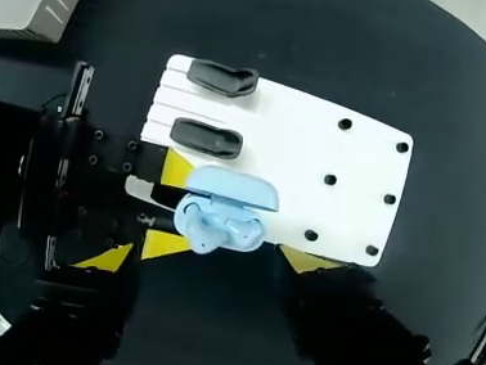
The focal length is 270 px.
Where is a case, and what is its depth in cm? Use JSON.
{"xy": [220, 213], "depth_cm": 13.3}
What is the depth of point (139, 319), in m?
0.27
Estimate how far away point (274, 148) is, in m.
0.27
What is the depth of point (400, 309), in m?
0.24
